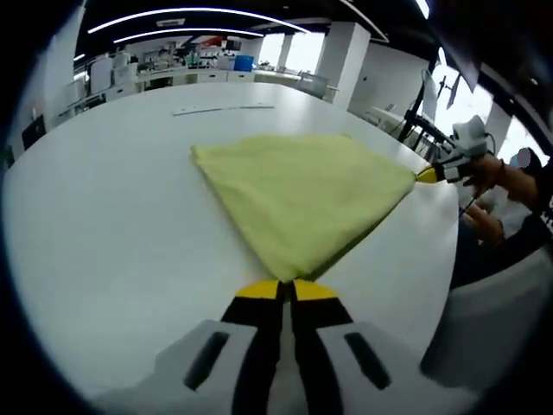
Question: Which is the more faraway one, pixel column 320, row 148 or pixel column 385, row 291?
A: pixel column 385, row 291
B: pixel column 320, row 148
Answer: B: pixel column 320, row 148

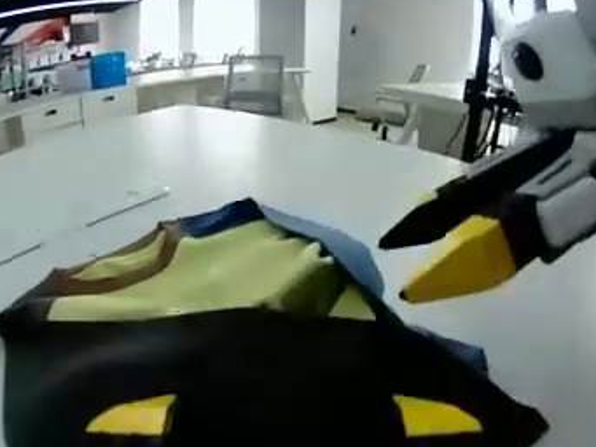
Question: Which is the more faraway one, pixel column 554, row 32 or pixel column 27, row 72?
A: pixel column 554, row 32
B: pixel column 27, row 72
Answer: B: pixel column 27, row 72

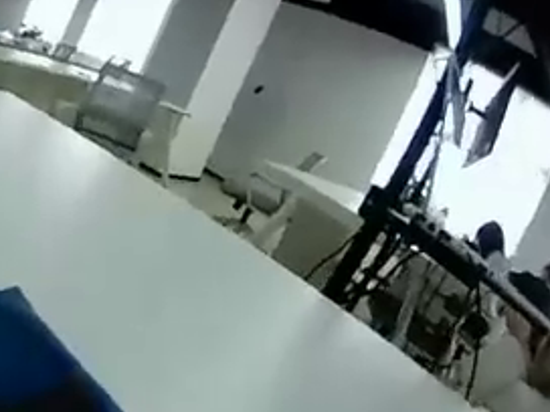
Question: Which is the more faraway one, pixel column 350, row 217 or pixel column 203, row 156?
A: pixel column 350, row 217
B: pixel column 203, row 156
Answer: B: pixel column 203, row 156

